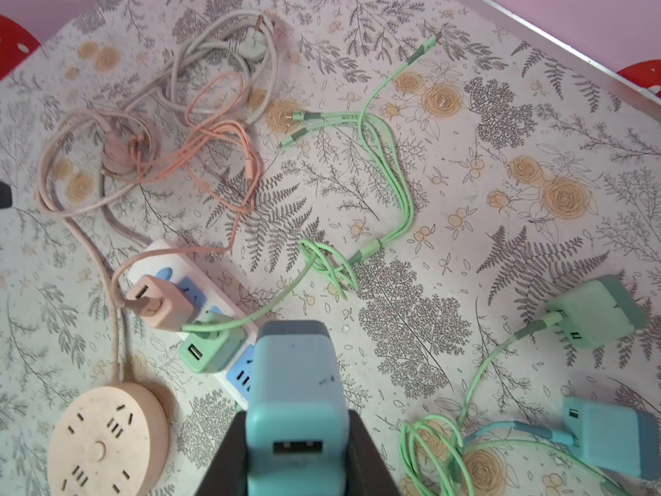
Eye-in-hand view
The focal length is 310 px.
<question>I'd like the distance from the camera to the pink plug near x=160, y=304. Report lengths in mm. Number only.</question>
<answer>235</answer>
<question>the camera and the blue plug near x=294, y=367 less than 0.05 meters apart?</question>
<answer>No.</answer>
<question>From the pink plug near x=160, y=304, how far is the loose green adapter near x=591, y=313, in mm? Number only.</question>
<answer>336</answer>
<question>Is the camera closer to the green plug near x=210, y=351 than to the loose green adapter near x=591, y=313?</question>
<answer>Yes.</answer>
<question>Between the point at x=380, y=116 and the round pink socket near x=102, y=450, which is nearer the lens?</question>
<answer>round pink socket near x=102, y=450</answer>
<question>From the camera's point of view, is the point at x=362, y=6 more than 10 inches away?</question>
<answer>Yes.</answer>
